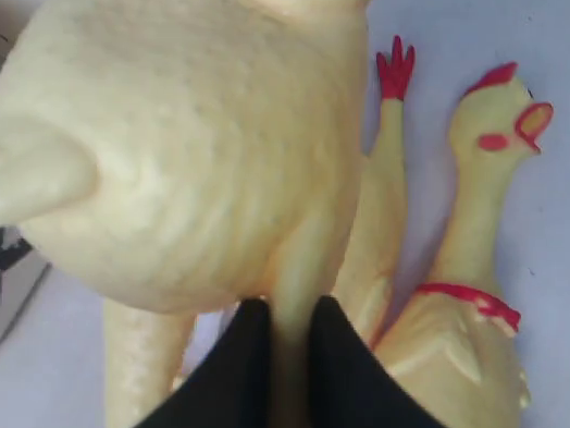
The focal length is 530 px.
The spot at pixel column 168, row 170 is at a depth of 9.0 centimeters.
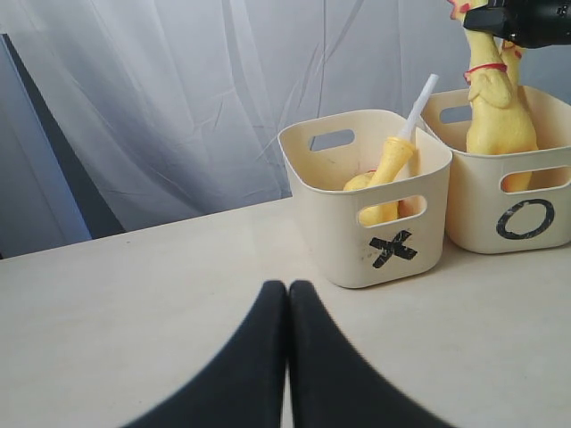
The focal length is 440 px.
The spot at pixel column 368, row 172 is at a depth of 71.0 centimeters.
